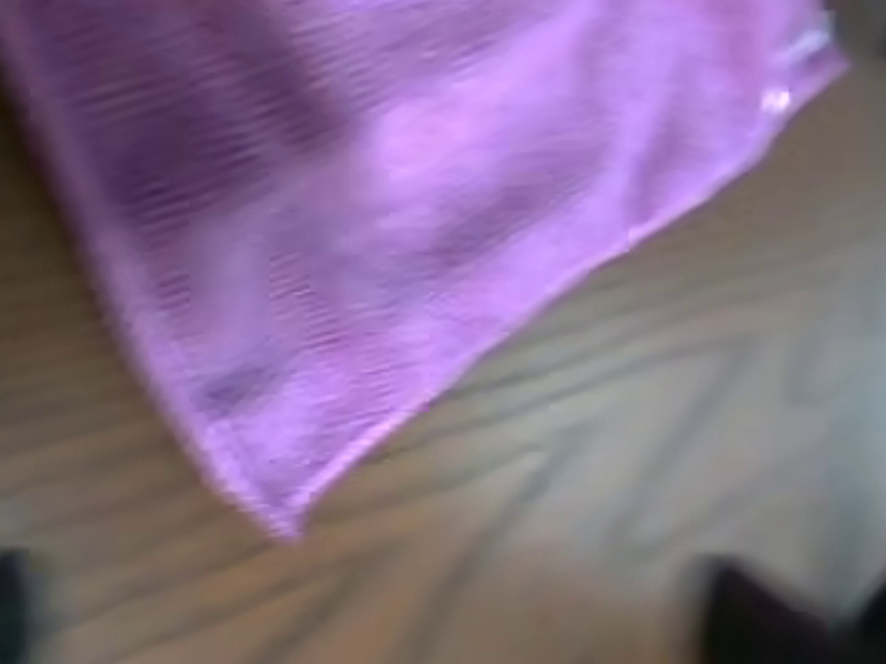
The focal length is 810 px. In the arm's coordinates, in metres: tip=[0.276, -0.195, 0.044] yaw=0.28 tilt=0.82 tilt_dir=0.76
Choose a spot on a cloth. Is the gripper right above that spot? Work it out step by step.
Cloth: at (395, 68)
Spot straight below the gripper: (121, 478)
Offset right in the picture ≈ 0.056 m
Offset up in the picture ≈ 0.072 m
Picture right, in the arm's axes = (cos(yaw), sin(yaw)) = (cos(0.28), sin(0.28)) = (0.961, 0.276)
Picture up, in the arm's axes = (-sin(yaw), cos(yaw)) = (-0.276, 0.961)
Move = offset right · picture right + offset up · picture up = 0.056 · (0.961, 0.276) + 0.072 · (-0.276, 0.961) = (0.034, 0.085) m
Target = tip + move = (0.276, -0.195) + (0.034, 0.085) = (0.310, -0.110) m
Distance to move = √(0.034² + 0.085²) = 0.092 m
Lined up (within 0.02 m)? 0.092 ≥ 0.02, so no
